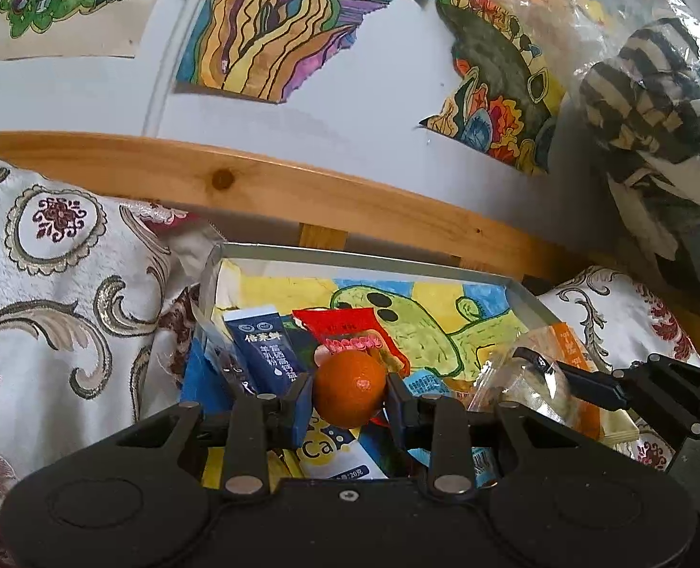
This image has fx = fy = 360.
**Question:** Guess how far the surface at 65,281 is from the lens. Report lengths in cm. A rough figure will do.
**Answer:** The surface at 65,281 sits about 15cm away.

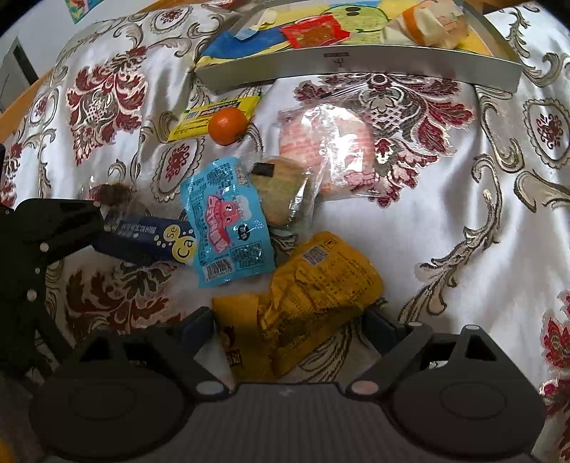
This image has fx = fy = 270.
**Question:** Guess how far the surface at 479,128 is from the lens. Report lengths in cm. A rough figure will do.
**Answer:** The surface at 479,128 sits about 16cm away.

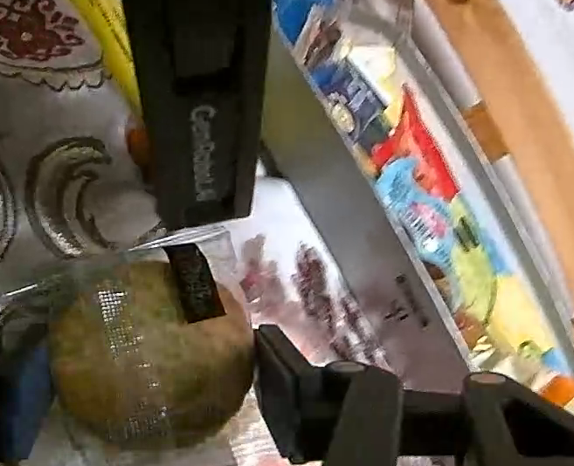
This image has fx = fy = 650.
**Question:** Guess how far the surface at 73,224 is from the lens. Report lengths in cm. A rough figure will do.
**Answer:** The surface at 73,224 sits about 18cm away.

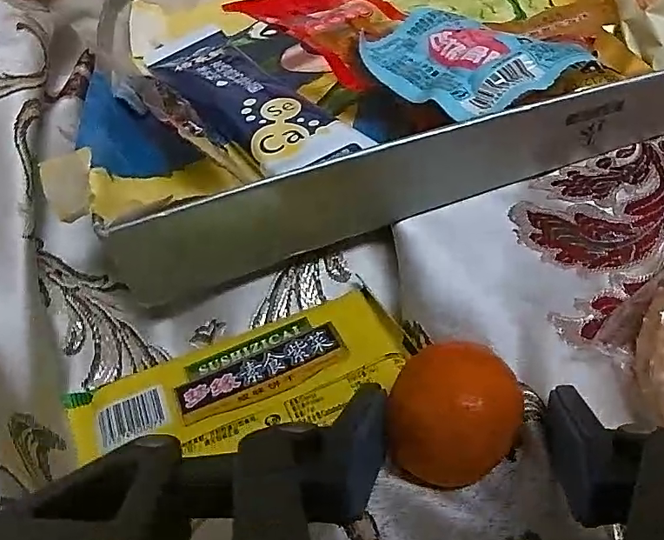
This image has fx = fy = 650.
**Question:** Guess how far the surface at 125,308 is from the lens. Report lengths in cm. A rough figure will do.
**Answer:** The surface at 125,308 sits about 22cm away.

